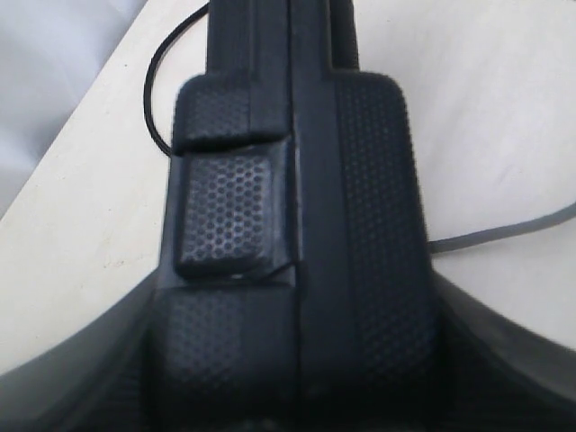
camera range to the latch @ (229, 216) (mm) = 100
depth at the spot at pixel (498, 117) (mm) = 295
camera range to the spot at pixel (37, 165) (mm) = 448
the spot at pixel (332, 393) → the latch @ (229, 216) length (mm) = 42
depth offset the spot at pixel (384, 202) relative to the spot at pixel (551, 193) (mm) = -163
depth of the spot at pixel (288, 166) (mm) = 103
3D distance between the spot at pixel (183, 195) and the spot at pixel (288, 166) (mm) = 25
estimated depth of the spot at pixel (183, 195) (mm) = 103
